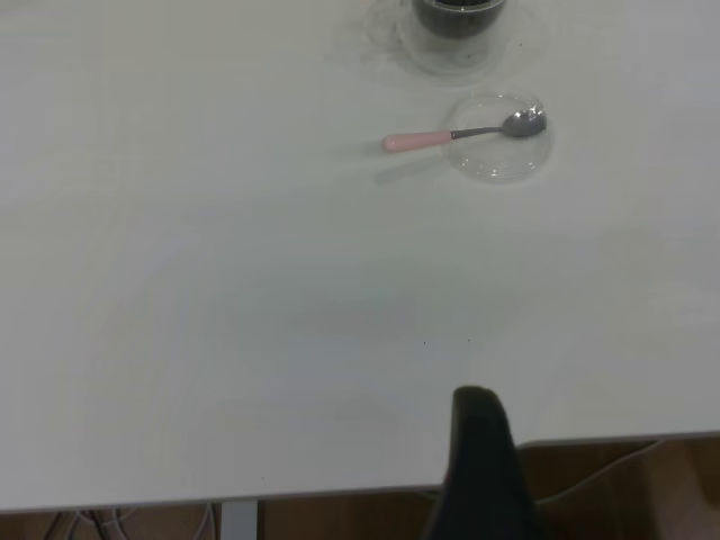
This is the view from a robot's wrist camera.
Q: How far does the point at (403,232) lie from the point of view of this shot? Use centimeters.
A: 52.8 centimeters
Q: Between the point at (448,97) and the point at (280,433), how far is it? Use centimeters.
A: 31.0 centimeters
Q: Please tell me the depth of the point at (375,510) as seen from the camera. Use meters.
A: 1.153 meters
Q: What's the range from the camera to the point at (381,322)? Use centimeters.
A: 49.8 centimeters
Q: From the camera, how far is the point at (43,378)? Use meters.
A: 0.483 meters
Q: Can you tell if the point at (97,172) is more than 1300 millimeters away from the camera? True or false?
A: false
